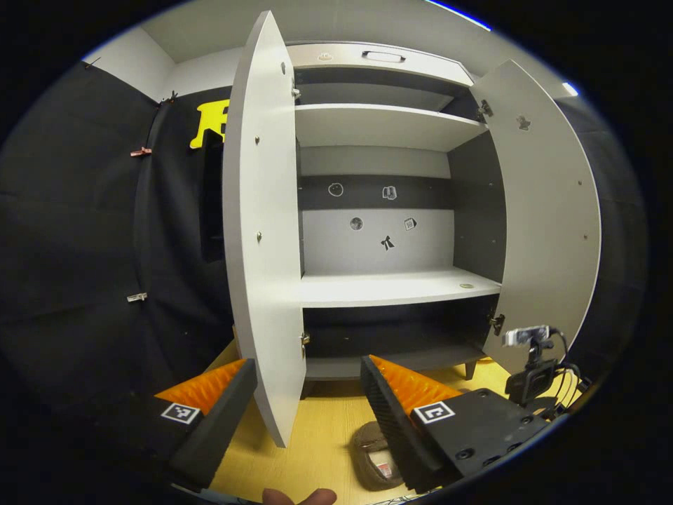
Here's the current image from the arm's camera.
Input: Distance from the cabinet at pixel (393,287) to point (275,282) (meters)? Round it.
Output: 0.31 m
Input: Estimate the camera's range to the cabinet at pixel (393,287). Answer in meters. Round it.
Output: 0.47 m
Input: depth from camera for point (124,232)
Answer in meters. Round it.
Output: 0.57 m
Input: Which lies at a shorter distance from the camera: point (425,153) or point (275,282)?
Output: point (275,282)
